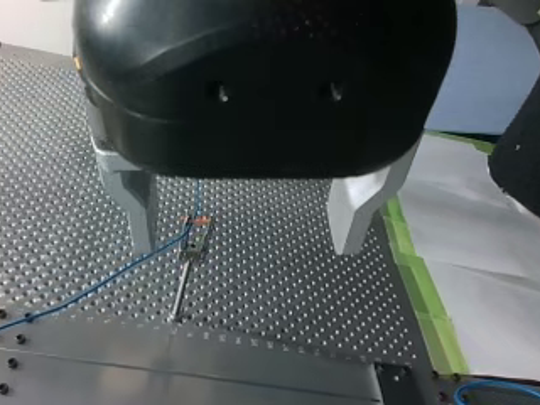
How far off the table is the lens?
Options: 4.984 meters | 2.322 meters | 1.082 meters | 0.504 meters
0.504 meters

